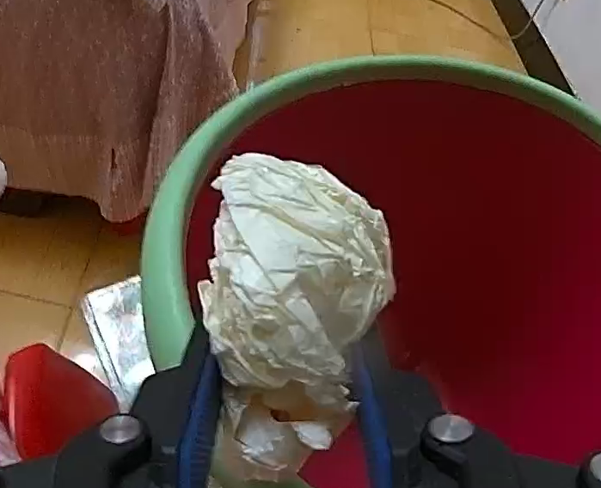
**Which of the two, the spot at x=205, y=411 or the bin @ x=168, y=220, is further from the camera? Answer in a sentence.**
Of the spot at x=205, y=411 and the bin @ x=168, y=220, the more remote from the camera is the bin @ x=168, y=220.

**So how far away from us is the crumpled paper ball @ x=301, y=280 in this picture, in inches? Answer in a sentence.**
The picture puts the crumpled paper ball @ x=301, y=280 at a depth of 3.8 in.

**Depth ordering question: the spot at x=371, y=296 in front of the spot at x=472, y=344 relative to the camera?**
Yes.

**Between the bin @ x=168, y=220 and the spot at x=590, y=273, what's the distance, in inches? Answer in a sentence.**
The actual distance between the bin @ x=168, y=220 and the spot at x=590, y=273 is close to 9.0 in.

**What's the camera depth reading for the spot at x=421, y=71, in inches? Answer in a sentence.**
In this image, the depth of the spot at x=421, y=71 is roughly 10.0 in.

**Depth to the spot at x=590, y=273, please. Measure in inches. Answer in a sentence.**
The range from the camera to the spot at x=590, y=273 is 10.4 in.

